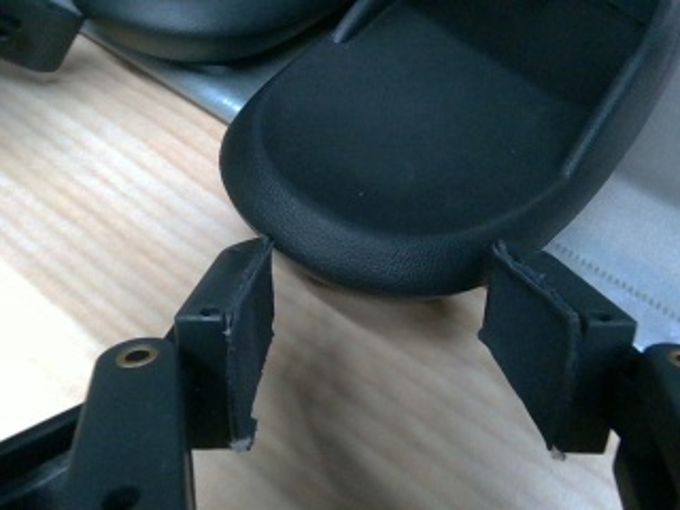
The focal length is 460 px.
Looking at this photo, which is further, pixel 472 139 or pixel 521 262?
pixel 472 139

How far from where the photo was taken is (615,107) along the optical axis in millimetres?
108

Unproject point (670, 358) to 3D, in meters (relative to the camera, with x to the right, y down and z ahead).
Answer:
(0.046, 0.014, 0.065)

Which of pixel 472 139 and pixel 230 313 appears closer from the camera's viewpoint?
pixel 230 313

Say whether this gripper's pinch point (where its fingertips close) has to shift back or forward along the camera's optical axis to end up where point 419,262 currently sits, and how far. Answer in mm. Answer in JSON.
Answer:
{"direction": "back", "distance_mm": 18}

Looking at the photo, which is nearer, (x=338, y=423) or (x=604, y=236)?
(x=338, y=423)

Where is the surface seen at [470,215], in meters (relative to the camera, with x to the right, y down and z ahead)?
(0.029, -0.009, 0.103)

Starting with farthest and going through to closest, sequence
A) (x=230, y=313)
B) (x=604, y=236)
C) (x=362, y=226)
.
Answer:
(x=604, y=236), (x=362, y=226), (x=230, y=313)

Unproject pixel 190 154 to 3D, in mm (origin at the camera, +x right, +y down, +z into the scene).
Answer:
(-51, -34, 156)

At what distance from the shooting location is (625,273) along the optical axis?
0.15m

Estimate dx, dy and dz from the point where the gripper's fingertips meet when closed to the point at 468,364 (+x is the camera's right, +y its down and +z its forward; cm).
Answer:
(2.8, 2.2, 1.6)

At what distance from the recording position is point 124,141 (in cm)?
15.4

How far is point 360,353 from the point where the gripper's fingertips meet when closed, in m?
0.02

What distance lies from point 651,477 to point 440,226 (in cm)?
5.6

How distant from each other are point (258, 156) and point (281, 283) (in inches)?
1.58

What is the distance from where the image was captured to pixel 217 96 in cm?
16.1

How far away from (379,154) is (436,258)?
0.04 metres

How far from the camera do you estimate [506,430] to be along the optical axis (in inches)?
4.70

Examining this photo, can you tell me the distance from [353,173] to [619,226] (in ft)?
0.35

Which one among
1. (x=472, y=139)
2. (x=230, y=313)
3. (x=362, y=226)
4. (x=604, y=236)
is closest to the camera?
(x=230, y=313)

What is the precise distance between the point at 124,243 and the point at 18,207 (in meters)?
0.03

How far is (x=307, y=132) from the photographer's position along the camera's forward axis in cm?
12.6

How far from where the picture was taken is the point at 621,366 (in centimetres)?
7.0

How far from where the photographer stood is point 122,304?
0.12 m

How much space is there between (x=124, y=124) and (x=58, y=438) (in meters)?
0.13

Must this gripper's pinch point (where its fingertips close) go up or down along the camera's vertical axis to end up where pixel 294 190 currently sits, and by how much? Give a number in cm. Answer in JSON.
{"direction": "up", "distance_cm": 2.3}

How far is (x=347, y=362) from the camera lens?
12.3 cm
